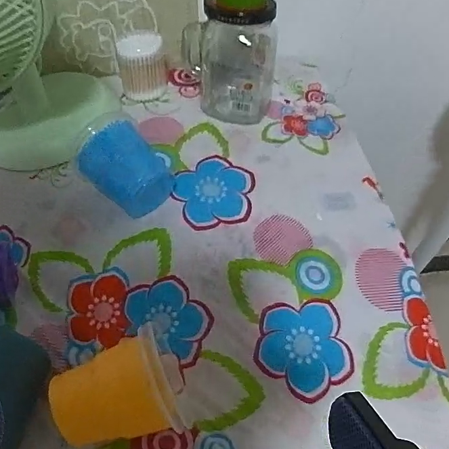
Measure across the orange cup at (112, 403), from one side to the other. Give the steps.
Physical size ≈ 5.8 cm
Opposite edges: (99, 352), (121, 439)
Apparent size = sqrt((121 - 99)^2 + (439 - 352)^2) = 90 px
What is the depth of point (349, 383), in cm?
29.2
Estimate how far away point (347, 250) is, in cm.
35.1
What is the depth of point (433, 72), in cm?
51.1
